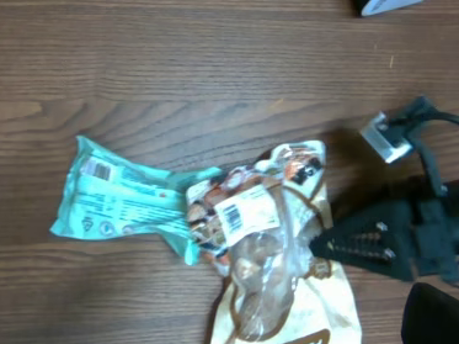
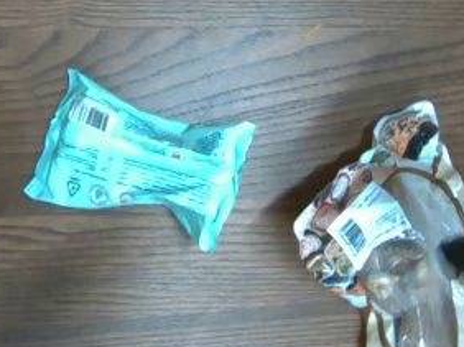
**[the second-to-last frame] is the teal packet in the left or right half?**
left

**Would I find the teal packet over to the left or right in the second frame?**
left

